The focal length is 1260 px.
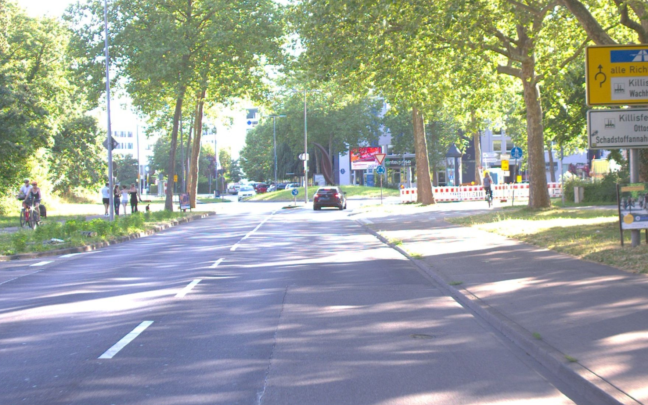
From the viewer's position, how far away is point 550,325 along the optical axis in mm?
12940

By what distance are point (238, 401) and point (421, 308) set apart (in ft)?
23.5

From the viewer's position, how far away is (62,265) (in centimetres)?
2498

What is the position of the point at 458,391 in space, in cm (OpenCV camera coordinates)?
(100, 140, 936)

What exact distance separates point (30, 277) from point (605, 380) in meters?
14.0

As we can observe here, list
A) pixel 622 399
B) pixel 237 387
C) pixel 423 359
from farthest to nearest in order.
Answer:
pixel 423 359, pixel 237 387, pixel 622 399

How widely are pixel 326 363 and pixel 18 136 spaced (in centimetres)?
6182

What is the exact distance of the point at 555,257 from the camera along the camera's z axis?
24140 millimetres

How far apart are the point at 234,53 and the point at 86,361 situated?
5318 cm

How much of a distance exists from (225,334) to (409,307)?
385cm

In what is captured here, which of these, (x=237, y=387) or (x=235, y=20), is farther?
(x=235, y=20)

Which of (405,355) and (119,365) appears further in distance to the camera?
(405,355)

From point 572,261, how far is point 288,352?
1241 centimetres

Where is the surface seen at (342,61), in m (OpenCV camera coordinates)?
(0.67, -5.12, 46.19)

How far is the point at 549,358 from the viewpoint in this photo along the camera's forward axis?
36.3ft

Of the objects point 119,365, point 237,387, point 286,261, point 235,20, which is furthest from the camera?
point 235,20

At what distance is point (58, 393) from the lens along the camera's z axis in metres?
8.80

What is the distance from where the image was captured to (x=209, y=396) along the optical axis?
899cm

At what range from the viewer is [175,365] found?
10434 mm

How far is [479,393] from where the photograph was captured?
30.8 feet

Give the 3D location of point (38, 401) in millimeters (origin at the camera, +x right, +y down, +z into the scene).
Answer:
(-1941, 1341, 8540)

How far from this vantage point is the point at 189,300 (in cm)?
1617

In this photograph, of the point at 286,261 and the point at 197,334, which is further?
the point at 286,261
